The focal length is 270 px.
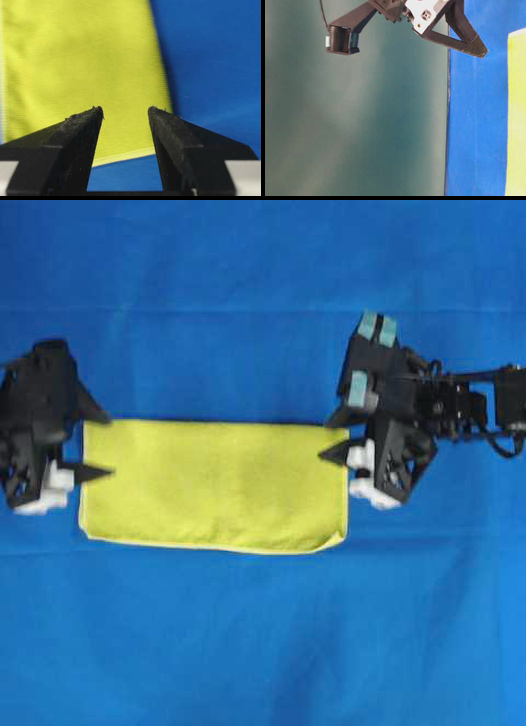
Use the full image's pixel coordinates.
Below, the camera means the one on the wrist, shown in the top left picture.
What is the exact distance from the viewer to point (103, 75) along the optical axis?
0.768ft

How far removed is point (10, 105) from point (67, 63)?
0.065 metres

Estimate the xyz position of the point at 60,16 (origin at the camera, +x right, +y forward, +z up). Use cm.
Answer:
(-6.5, 24.9, 8.0)

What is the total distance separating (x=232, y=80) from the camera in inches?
8.75

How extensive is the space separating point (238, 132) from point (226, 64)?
0.057 m

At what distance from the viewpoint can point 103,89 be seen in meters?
0.232

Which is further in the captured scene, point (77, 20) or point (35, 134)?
point (77, 20)

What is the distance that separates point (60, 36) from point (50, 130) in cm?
16.8

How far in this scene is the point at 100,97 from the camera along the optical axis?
0.759 ft

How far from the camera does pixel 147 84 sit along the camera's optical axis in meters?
0.228

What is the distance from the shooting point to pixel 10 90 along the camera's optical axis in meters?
0.244

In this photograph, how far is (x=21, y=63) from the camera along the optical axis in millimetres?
246

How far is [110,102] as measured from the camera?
22.9 centimetres

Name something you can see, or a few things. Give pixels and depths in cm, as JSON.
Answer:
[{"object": "towel", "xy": [82, 61], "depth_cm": 23.9}]

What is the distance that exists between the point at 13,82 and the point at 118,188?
0.135 meters

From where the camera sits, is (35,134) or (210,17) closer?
(35,134)

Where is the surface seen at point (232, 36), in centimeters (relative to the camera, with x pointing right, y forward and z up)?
(8.9, 22.8, 5.6)

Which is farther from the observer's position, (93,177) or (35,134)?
(93,177)
